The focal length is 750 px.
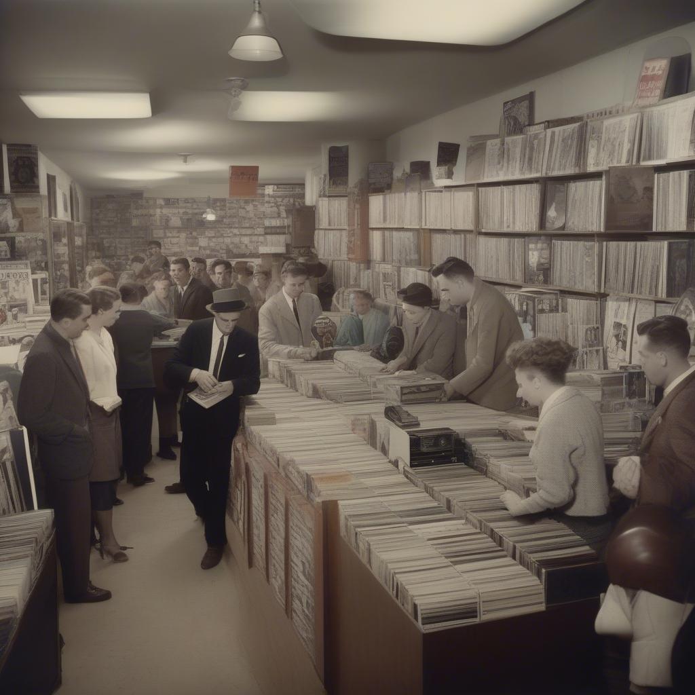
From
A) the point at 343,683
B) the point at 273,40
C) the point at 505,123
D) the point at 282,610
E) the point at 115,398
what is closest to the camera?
the point at 343,683

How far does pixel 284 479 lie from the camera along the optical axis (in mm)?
2852

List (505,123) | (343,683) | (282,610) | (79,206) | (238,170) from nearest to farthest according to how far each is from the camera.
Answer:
(343,683), (282,610), (505,123), (238,170), (79,206)

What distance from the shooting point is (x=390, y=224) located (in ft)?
26.3

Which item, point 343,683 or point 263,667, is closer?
point 343,683

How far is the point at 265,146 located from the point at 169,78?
461 cm

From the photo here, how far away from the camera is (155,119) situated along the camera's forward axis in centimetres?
725

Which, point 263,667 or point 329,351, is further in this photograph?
point 329,351

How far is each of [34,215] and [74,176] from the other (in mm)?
7515

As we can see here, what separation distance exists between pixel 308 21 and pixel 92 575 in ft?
10.3

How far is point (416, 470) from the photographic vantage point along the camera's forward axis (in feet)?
8.29

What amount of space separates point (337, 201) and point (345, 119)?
247cm

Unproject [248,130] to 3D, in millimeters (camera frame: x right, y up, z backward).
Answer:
(-1079, 2369, -8156)

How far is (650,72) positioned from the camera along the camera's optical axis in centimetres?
391

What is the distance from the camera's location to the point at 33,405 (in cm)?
332

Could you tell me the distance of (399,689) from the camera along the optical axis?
1788 mm

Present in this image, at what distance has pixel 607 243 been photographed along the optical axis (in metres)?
4.17

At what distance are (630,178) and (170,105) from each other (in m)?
4.11

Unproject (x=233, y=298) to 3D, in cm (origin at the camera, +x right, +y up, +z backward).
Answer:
(-62, 27, -409)

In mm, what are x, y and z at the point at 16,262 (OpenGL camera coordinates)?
(-2689, 692, -6066)

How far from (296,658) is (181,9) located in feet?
9.70

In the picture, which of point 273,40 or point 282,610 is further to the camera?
point 273,40

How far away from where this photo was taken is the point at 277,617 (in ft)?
9.54
